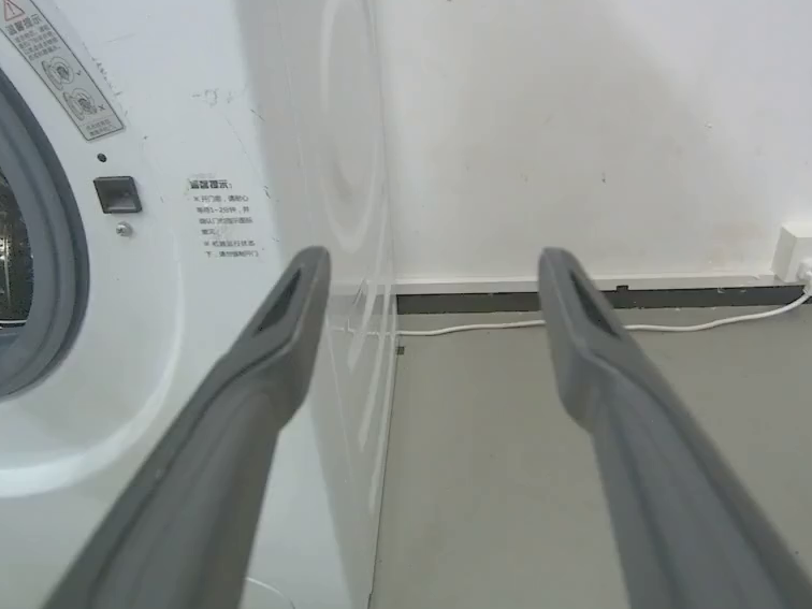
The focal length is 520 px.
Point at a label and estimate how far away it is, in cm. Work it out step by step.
Location: (228, 208)
Opposite edges: (198, 219), (259, 215)
Span in the image = sqrt((259 - 198)^2 + (219 - 215)^2) = 61 px
Physical span: about 3.4 cm
Depth = focal length * physical span / span in the image = 520 * 3.4 / 61 = 29.0 cm
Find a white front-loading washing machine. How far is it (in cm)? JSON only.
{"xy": [56, 31], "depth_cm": 26.2}
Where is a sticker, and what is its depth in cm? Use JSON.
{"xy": [13, 10], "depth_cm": 25.8}
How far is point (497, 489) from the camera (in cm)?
65.2
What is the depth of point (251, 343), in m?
0.084
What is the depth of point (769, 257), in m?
0.889
